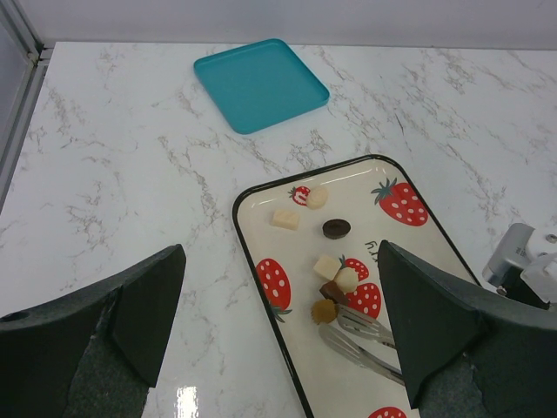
Should a rope on the cream strawberry-printed tray at (372,193) be pulled leftwards to centre it in the frame?
A. no B. yes
Answer: B
Moving sideways at a steady speed, the cream strawberry-printed tray at (372,193) would exit the picture quickest by heading which way, left or right?
A. left B. right
Answer: B
Nudging the dark round sideways with fingers on its right side in the camera's view: away from the gripper or toward the gripper?
A. away from the gripper B. toward the gripper
Answer: B
